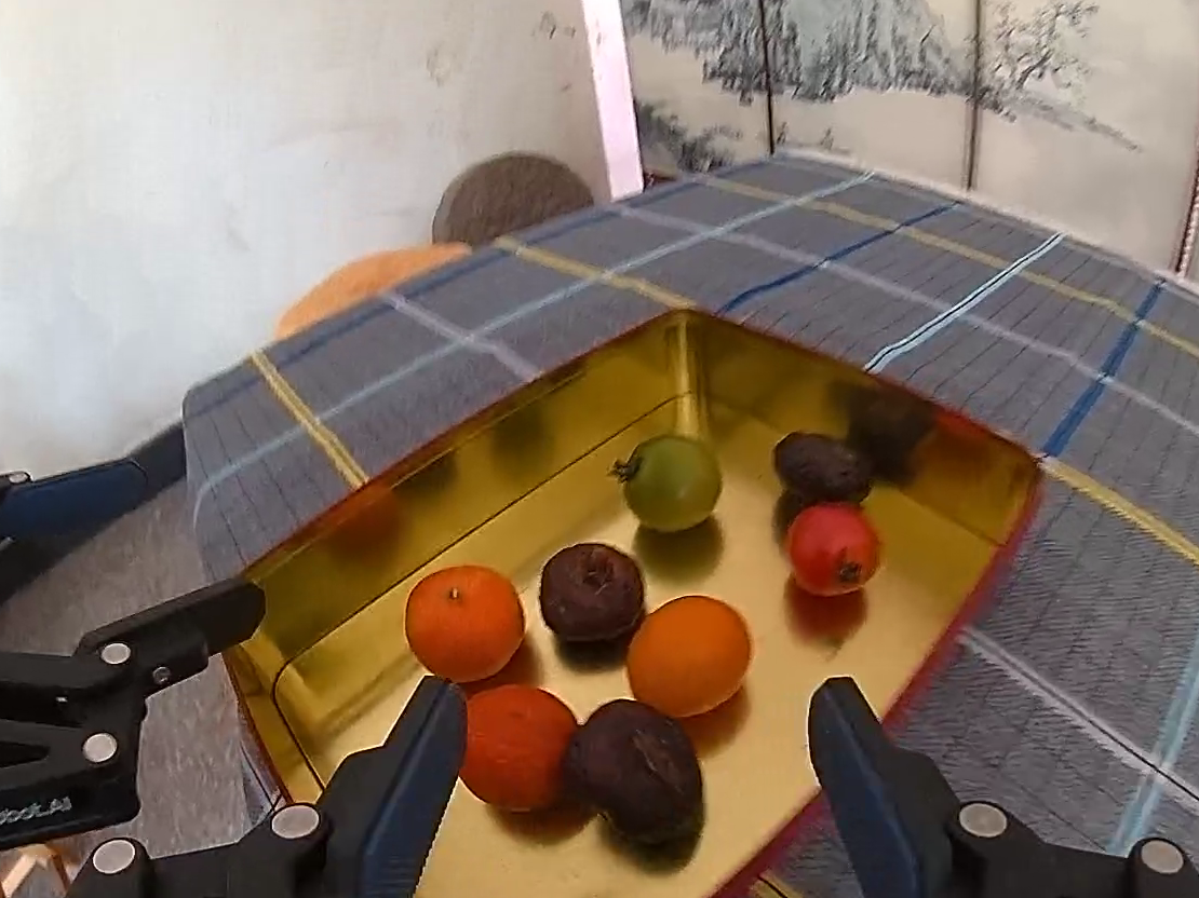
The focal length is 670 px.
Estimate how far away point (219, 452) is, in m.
0.339
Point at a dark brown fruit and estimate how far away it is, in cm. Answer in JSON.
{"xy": [589, 590], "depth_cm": 21.1}
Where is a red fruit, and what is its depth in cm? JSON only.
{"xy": [835, 546], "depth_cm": 20.6}
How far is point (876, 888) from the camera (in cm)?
7.4
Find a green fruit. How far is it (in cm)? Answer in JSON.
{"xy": [673, 482], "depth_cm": 23.4}
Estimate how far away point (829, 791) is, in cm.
9.7
